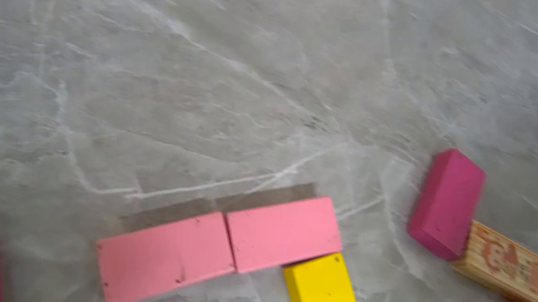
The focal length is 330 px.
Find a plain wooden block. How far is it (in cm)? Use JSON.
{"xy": [497, 263], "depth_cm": 20.5}
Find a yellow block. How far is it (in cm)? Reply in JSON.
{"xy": [318, 279], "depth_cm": 17.3}
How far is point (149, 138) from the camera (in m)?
0.182
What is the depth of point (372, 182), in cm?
21.2
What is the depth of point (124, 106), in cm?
18.2
